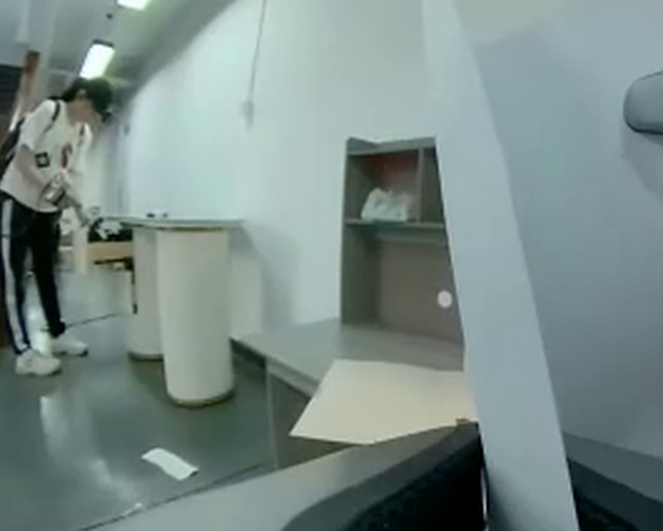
What distance separates the sheet near (562, 198) from the camera, in millimetres?
=> 128 mm
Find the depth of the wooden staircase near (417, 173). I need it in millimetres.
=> This image doesn't seem to have a wooden staircase in it.
Looking at this photo, what's the depth of the spot at pixel (347, 307), in millimetres?
=> 1283 mm
